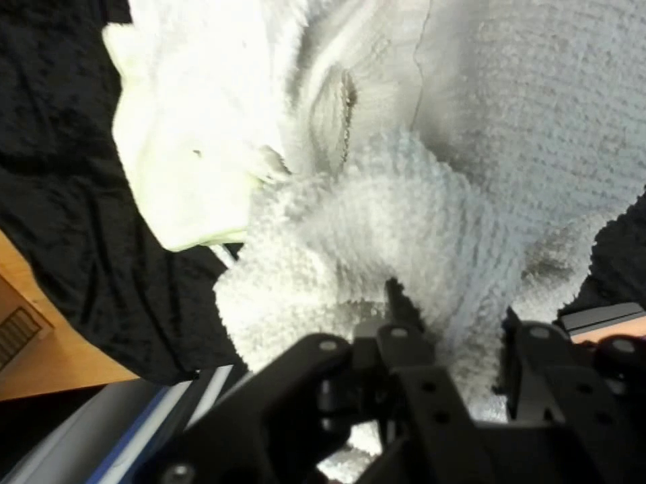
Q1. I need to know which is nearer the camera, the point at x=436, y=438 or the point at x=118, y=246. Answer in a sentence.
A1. Checking the point at x=436, y=438 against the point at x=118, y=246, the one with less depth is the point at x=436, y=438.

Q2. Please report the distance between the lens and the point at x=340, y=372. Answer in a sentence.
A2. Looking through the camera, the point at x=340, y=372 is about 4.6in away.

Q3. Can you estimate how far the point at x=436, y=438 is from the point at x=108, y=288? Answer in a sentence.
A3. The actual distance between the point at x=108, y=288 and the point at x=436, y=438 is close to 21.9in.

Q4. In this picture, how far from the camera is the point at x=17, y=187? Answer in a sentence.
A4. The z-distance from the camera to the point at x=17, y=187 is 20.6in.

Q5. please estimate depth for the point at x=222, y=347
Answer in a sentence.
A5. Looking through the camera, the point at x=222, y=347 is about 23.3in away.

